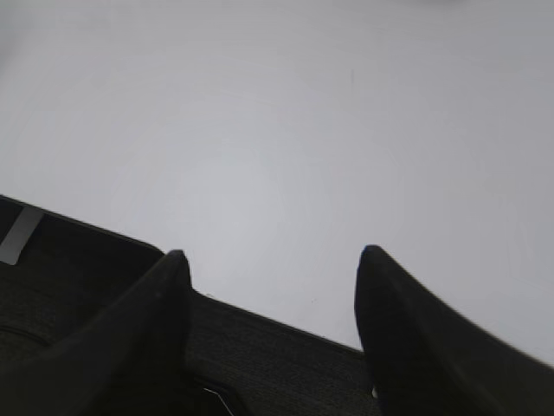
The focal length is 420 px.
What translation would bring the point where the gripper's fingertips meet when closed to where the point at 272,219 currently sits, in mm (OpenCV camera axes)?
(-4, -3, 219)

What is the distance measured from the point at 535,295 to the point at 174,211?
0.278 meters

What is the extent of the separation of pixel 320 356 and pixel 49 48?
79.4cm

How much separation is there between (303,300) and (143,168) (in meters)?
0.176

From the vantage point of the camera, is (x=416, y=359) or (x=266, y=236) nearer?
(x=416, y=359)

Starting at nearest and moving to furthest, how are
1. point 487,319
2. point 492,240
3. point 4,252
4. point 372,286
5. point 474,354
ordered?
point 474,354 → point 372,286 → point 487,319 → point 492,240 → point 4,252

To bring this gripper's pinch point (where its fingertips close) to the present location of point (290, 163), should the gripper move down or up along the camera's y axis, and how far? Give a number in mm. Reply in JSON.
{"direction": "up", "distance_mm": 50}

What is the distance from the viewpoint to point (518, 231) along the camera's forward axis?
32.6 centimetres

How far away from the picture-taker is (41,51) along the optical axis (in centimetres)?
43.0

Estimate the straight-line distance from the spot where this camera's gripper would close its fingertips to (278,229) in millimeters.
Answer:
216

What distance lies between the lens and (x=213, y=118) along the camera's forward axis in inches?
15.17

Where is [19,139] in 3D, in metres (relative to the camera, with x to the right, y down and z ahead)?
(-0.234, -0.048, 0.386)

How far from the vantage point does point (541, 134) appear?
0.361 meters

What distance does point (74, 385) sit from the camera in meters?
0.062

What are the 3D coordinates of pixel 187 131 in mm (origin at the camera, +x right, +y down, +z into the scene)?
(-82, -54, 381)

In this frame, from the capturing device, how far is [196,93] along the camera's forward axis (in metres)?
0.398

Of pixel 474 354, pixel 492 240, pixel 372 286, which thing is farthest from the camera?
pixel 492 240

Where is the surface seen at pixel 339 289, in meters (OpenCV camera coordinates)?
(0.045, 0.072, 0.314)

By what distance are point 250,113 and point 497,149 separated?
0.699 ft

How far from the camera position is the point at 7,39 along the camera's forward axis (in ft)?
1.445

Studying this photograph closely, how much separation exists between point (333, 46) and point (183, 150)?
0.177m

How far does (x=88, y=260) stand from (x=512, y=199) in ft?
3.252

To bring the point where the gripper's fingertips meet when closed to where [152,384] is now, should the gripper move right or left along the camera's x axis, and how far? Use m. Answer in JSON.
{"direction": "left", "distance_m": 0.025}

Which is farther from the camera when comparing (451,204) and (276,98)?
(276,98)

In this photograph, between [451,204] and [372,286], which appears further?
[451,204]

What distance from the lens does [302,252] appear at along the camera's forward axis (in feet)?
1.075

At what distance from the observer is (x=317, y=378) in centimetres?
92.9
